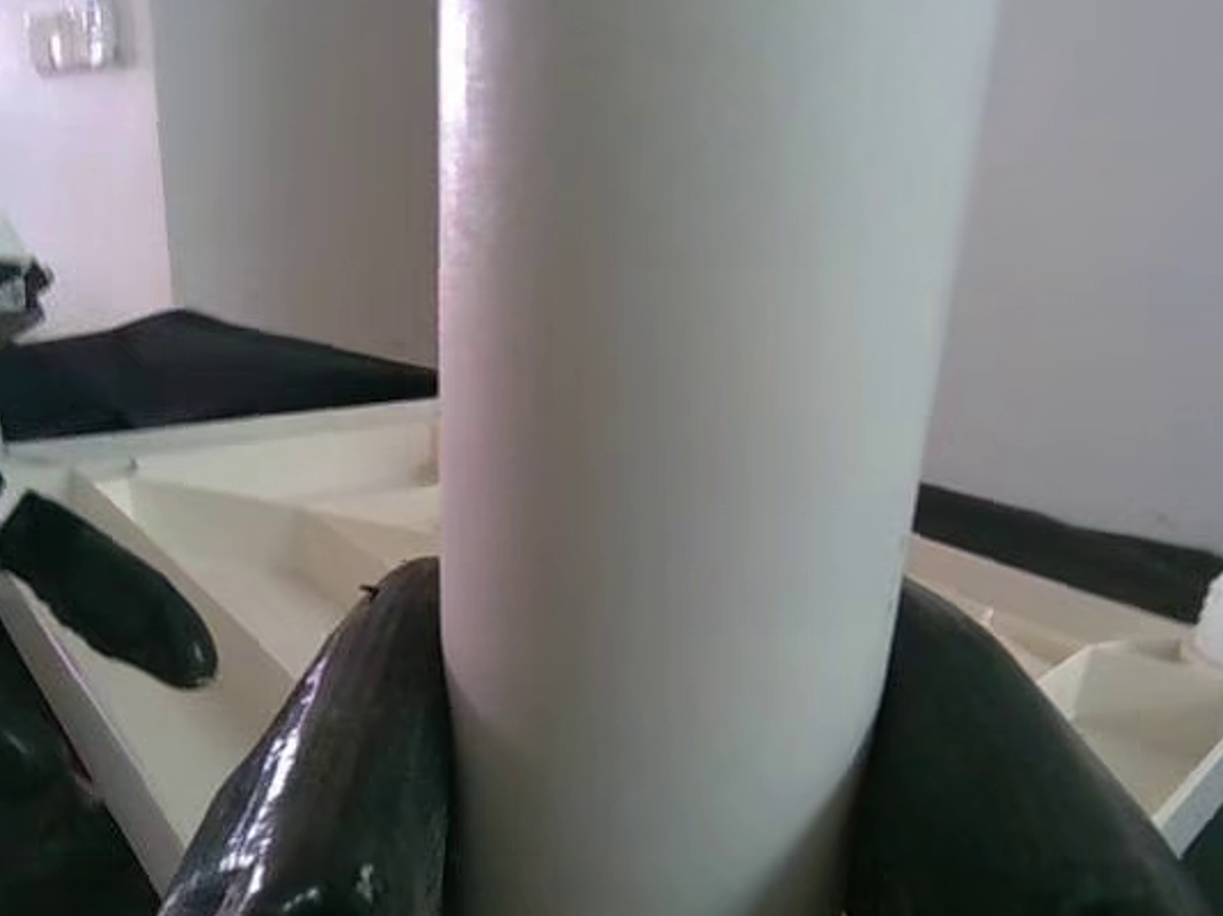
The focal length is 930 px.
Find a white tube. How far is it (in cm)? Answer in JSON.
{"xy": [703, 175], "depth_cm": 5.4}
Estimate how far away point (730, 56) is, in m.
0.05
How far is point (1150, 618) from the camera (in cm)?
33.7
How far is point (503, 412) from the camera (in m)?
0.06
